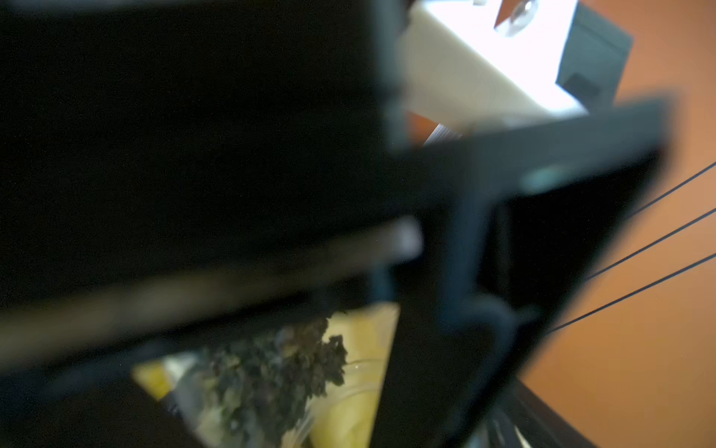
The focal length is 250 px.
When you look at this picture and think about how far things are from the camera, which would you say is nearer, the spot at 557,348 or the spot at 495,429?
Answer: spot at 495,429
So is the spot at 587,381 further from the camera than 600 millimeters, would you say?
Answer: No
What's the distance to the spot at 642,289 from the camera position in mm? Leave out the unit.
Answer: 317
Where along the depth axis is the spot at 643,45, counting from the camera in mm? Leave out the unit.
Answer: 356
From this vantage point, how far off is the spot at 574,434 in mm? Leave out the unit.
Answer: 61
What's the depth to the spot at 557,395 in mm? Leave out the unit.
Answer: 364
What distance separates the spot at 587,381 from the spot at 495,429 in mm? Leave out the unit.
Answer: 407
